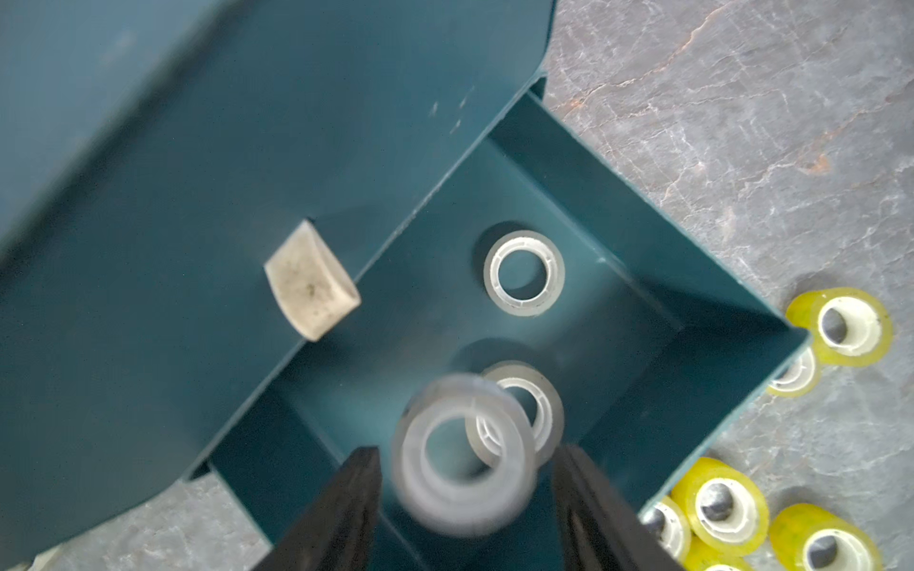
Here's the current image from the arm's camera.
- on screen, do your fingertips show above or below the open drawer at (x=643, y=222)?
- below
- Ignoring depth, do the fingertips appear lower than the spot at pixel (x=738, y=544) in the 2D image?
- no
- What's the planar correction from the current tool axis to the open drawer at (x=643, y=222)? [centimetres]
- 7.3 centimetres to the right, then 4.9 centimetres up
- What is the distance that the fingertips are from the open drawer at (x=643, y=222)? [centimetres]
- roughly 10.8 centimetres
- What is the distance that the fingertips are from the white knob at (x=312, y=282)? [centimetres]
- roughly 6.5 centimetres
